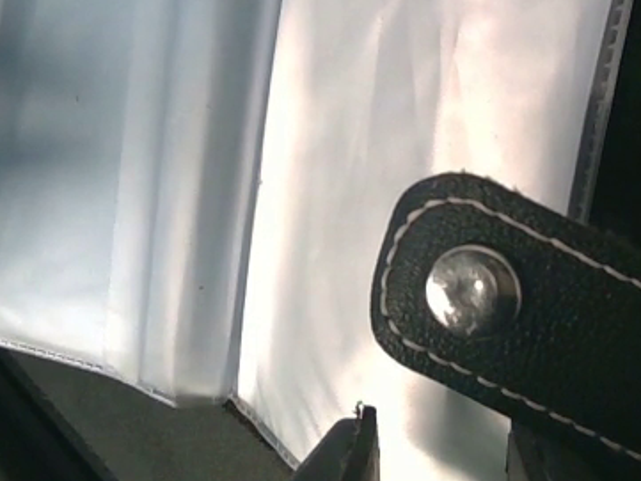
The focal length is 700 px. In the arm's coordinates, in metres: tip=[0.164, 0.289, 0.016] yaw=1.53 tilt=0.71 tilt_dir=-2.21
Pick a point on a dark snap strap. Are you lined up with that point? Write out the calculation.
Dark snap strap: at (576, 325)
Going straight down, the gripper lands at: (474, 436)
Error right in the image ≈ 0.027 m
Error up in the image ≈ 0.024 m
Image right, in the arm's axes = (cos(yaw), sin(yaw)) = (cos(1.53), sin(1.53)) = (0.041, 0.999)
Image up, in the arm's axes = (-sin(yaw), cos(yaw)) = (-0.999, 0.041)
Move = error right * image right + error up * image up = 0.027 * (0.041, 0.999) + 0.024 * (-0.999, 0.041) = (-0.023, 0.028) m
Target = tip + move = (0.164, 0.289) + (-0.023, 0.028) = (0.141, 0.317) m
Length of the move = sqrt((-0.023)^2 + 0.028^2) = 0.036 m
Lined up (within 0.02 m)? 0.036 >= 0.02, so no
